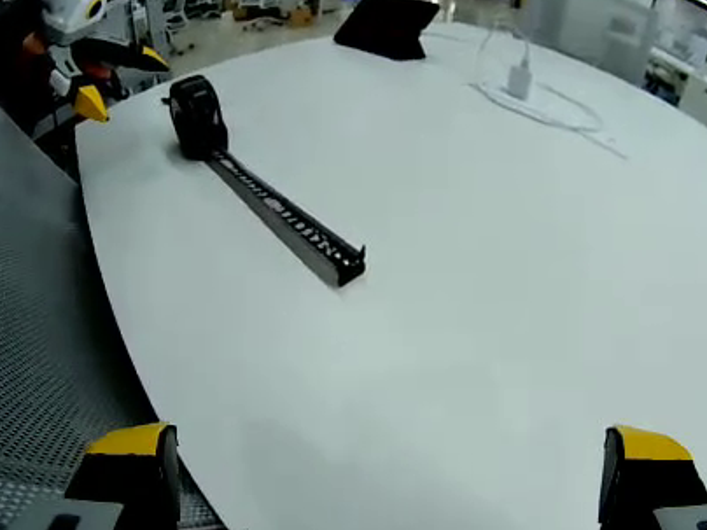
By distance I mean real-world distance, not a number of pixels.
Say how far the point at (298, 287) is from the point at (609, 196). They're about 32.3 centimeters apart.
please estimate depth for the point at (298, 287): I'd estimate 25.2 centimeters.
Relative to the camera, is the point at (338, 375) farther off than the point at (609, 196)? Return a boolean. False
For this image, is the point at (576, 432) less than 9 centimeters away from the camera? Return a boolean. False
